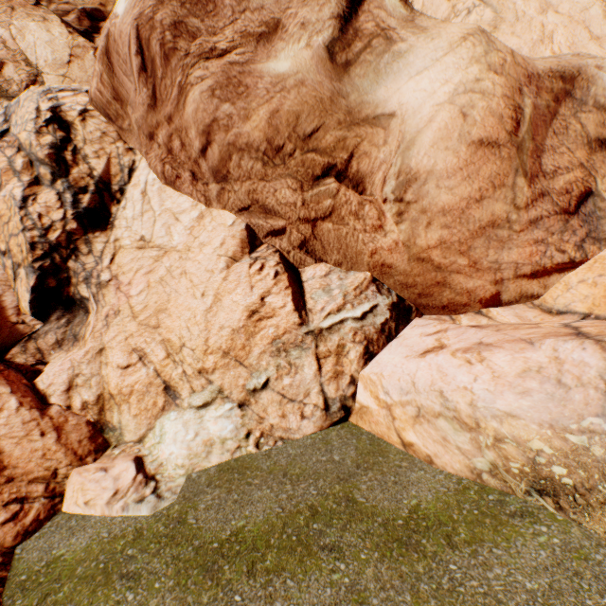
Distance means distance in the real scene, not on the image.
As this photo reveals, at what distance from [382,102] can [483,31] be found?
2.67 m

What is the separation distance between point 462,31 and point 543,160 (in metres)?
3.77

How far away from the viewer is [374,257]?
8.84 m

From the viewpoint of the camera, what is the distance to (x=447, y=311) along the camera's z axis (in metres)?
9.25

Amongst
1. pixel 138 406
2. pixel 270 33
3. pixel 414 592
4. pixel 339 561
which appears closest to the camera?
pixel 414 592

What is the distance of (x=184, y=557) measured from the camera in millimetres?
4688

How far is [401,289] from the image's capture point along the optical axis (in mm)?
9188

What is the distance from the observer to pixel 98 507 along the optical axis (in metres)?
5.66

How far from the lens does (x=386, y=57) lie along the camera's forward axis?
27.3ft

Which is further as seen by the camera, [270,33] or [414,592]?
[270,33]

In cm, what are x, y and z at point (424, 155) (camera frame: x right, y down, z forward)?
(306, -370, 761)

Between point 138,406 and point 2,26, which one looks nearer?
point 138,406

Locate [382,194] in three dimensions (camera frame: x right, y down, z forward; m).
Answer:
(2.13, -2.92, 8.15)

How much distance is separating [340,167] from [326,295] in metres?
3.58

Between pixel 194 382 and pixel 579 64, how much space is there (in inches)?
509

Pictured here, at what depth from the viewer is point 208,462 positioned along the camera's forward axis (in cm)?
660

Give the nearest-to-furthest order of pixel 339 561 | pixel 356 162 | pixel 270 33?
pixel 339 561 → pixel 356 162 → pixel 270 33

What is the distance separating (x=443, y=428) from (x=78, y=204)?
12818 millimetres

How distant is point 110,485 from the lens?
19.9 ft

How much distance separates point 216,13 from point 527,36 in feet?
34.4

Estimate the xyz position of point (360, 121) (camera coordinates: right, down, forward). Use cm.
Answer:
(161, -511, 854)

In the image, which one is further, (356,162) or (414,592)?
(356,162)

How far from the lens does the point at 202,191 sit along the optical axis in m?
10.2
